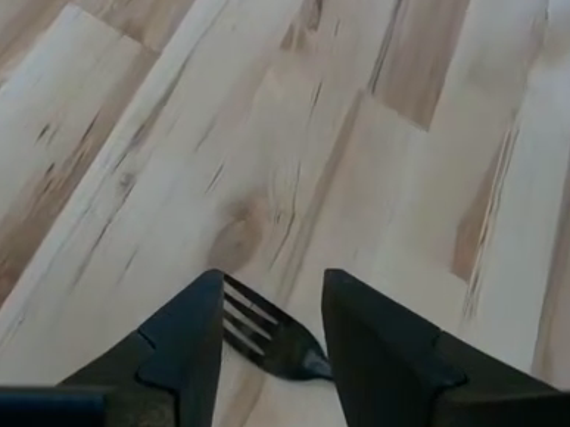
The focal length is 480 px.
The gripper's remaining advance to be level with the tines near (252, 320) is 6.5 centimetres.
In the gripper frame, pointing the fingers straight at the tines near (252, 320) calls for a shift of 0.4 centimetres left and 4.9 centimetres down.
